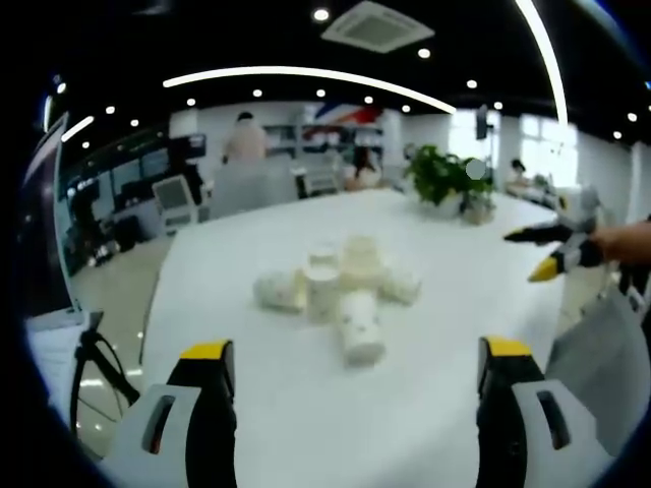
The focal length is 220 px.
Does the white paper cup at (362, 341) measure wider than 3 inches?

No

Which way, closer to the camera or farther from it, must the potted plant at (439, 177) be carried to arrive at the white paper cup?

Closer

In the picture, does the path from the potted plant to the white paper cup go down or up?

Down

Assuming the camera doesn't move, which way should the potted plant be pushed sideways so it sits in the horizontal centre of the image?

Left

